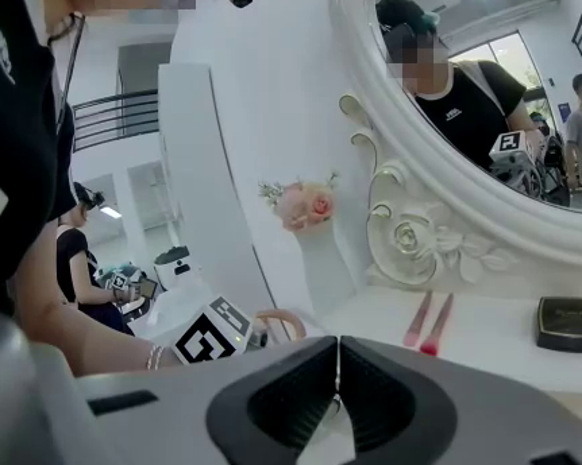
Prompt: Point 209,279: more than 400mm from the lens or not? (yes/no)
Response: yes

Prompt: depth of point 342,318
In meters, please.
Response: 0.287m

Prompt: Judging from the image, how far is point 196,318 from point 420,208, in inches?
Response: 11.5in

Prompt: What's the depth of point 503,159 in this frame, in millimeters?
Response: 145mm

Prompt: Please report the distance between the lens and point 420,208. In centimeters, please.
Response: 22.7cm

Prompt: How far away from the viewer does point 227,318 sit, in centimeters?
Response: 21.9cm

